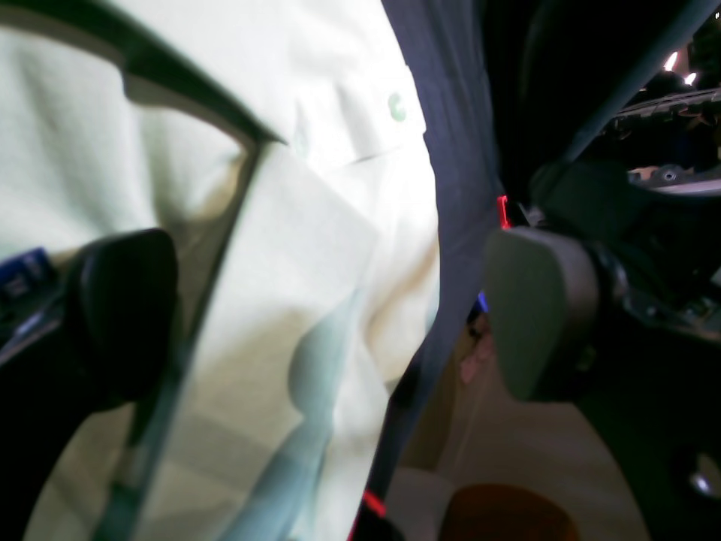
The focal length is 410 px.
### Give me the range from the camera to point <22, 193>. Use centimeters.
8.2 centimeters.

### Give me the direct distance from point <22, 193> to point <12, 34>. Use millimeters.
32 millimeters.

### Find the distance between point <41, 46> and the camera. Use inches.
3.3 inches.

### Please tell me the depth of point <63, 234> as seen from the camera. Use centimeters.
8.7 centimeters.

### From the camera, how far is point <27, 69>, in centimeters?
8.1 centimeters.

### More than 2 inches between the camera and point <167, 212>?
Yes.

